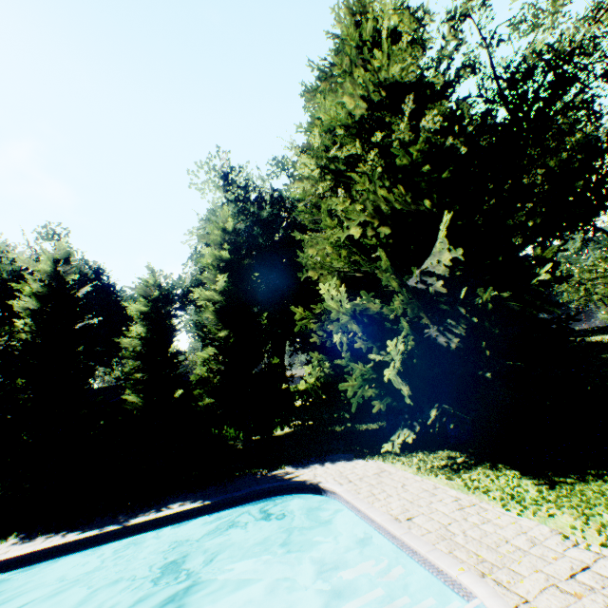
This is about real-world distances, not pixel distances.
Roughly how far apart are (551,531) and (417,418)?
6958 millimetres

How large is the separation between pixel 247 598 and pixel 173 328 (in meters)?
13.9

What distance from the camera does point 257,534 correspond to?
1095 cm

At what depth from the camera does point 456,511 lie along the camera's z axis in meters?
7.55

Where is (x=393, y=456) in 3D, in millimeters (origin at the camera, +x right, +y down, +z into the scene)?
(3744, 6360, 12680)

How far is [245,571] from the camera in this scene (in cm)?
1002

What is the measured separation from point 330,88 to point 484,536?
867 inches

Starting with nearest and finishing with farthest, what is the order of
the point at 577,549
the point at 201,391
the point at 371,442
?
the point at 577,549
the point at 371,442
the point at 201,391

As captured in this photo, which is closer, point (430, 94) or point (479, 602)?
point (479, 602)

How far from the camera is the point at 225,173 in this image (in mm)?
28094

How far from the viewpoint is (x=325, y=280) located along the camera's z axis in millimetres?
17469

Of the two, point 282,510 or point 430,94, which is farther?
point 430,94

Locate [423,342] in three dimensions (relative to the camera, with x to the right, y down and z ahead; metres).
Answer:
(4.65, 1.50, 11.86)

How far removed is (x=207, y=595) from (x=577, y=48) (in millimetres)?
24250

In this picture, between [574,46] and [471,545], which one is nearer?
[471,545]

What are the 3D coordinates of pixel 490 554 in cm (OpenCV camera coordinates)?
(356, 477, 579)

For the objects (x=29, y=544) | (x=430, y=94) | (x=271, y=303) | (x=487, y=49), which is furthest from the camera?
(x=271, y=303)

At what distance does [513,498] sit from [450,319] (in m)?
5.30

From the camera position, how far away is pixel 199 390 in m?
20.2

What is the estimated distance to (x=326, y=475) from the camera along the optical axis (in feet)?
38.4

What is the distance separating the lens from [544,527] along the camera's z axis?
6352mm

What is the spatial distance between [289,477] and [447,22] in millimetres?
17762

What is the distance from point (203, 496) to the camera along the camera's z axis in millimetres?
11508
